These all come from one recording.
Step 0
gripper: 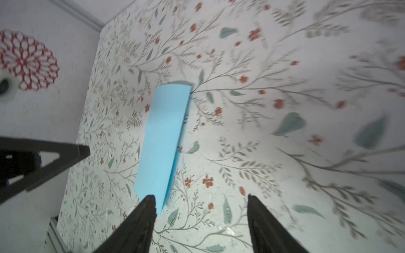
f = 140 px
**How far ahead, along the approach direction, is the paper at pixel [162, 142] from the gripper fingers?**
The gripper's remaining advance to be level with the paper at pixel [162, 142] is 14.8 cm.

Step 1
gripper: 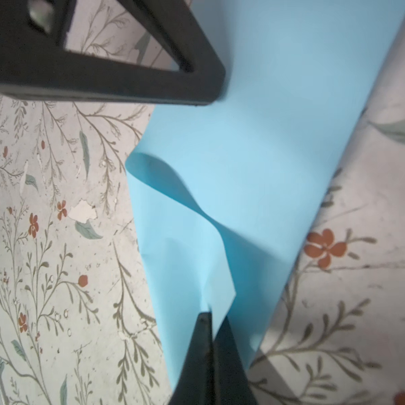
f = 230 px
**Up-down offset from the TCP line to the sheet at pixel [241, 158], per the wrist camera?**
From the hand camera's perspective, the sheet at pixel [241, 158] is offset from the gripper centerline by 5.9 cm up.

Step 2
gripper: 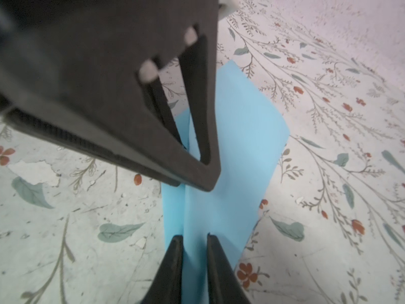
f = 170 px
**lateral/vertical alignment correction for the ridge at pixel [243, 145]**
The in-plane displacement between the gripper axis and the ridge at pixel [243, 145] amounts to 4.5 cm to the right and 1.9 cm up.

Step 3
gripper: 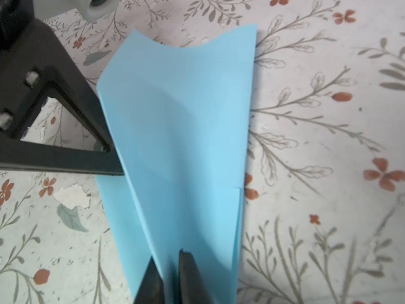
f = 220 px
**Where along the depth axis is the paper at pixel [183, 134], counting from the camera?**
The paper at pixel [183, 134] sits 13.1 cm from the camera.

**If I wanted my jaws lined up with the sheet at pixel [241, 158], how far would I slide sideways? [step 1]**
Laterally, the sheet at pixel [241, 158] lies away from the gripper tips by 1.3 cm to the right.

